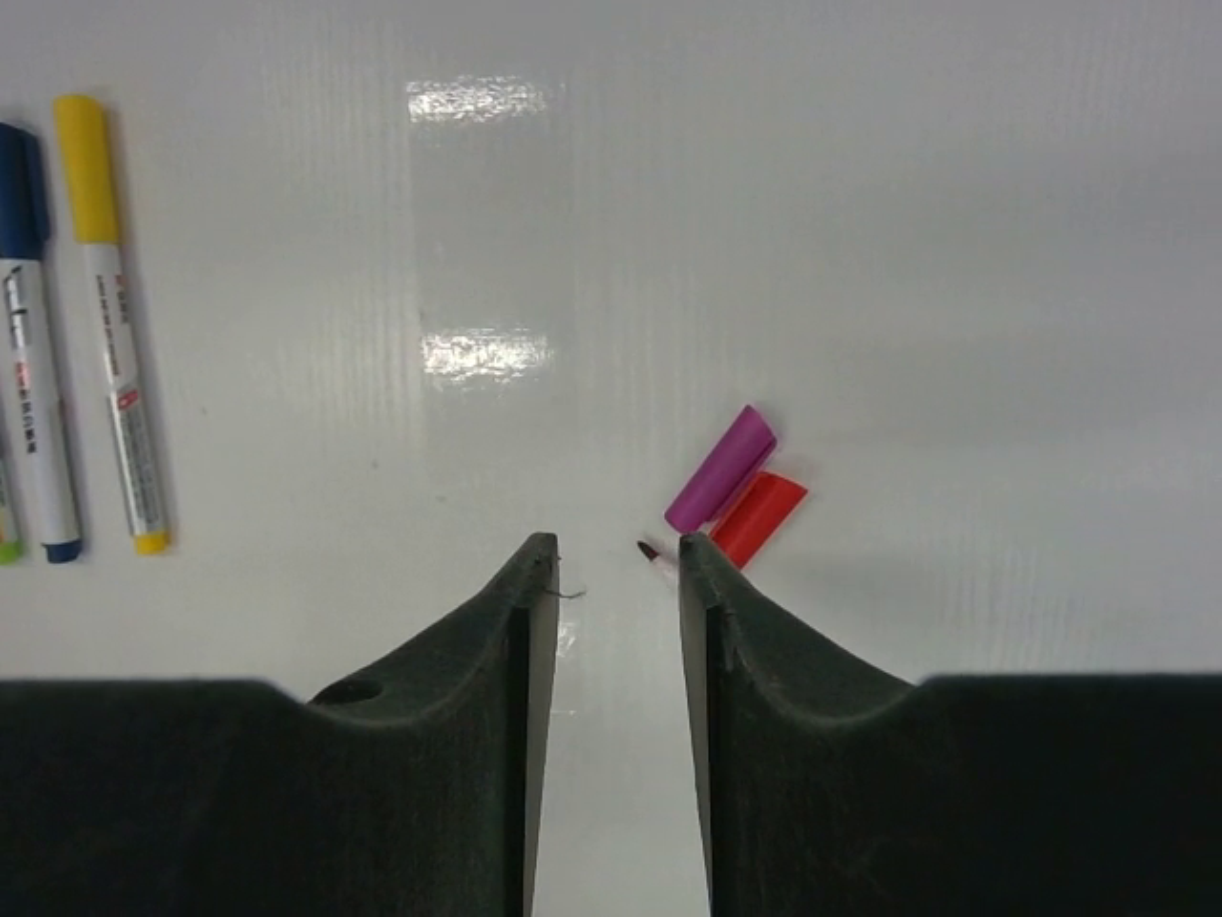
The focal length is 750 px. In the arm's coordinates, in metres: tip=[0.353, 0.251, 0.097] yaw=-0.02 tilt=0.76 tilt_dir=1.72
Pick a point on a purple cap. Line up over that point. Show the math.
Purple cap: pixel (739, 453)
Where the gripper would land: (660, 483)
Gap right in the image ~ 0.024 m
Gap up in the image ~ 0.010 m
Image right, in the arm's axes = (cos(yaw), sin(yaw)) = (cos(-0.02), sin(-0.02)) = (1.000, -0.020)
Image up, in the arm's axes = (-sin(yaw), cos(yaw)) = (0.020, 1.000)
Move = gap right * image right + gap up * image up = 0.024 * (1.000, -0.020) + 0.010 * (0.020, 1.000) = (0.024, 0.010) m
New position = tip + move = (0.353, 0.251) + (0.024, 0.010) = (0.377, 0.261) m
Distance to move = sqrt(0.024**2 + 0.010**2) = 0.026 m
Lined up already (within 0.02 m)? 0.026 >= 0.02, so no
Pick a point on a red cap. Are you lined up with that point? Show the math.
Red cap: pixel (770, 497)
Where the gripper would land: (660, 483)
Gap right in the image ~ 0.033 m
Gap up in the image ~ -0.002 m
Image right, in the arm's axes = (cos(yaw), sin(yaw)) = (cos(-0.02), sin(-0.02)) = (1.000, -0.020)
Image up, in the arm's axes = (-sin(yaw), cos(yaw)) = (0.020, 1.000)
Move = gap right * image right + gap up * image up = 0.033 * (1.000, -0.020) + (-0.002) * (0.020, 1.000) = (0.033, -0.003) m
New position = tip + move = (0.353, 0.251) + (0.033, -0.003) = (0.386, 0.248) m
Distance to move = sqrt(0.033**2 + (-0.003)**2) = 0.033 m
Lined up (within 0.02 m)? 0.033 >= 0.02, so no
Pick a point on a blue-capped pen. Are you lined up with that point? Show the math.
Blue-capped pen: pixel (41, 444)
Where the gripper would land: (660, 483)
Gap right in the image ~ -0.201 m
Gap up in the image ~ 0.010 m
Image right, in the arm's axes = (cos(yaw), sin(yaw)) = (cos(-0.02), sin(-0.02)) = (1.000, -0.020)
Image up, in the arm's axes = (-sin(yaw), cos(yaw)) = (0.020, 1.000)
Move = gap right * image right + gap up * image up = -0.201 * (1.000, -0.020) + 0.010 * (0.020, 1.000) = (-0.201, 0.014) m
New position = tip + move = (0.353, 0.251) + (-0.201, 0.014) = (0.152, 0.265) m
Distance to move = sqrt((-0.201)**2 + 0.014**2) = 0.201 m
Lined up (within 0.02 m)? 0.201 >= 0.02, so no
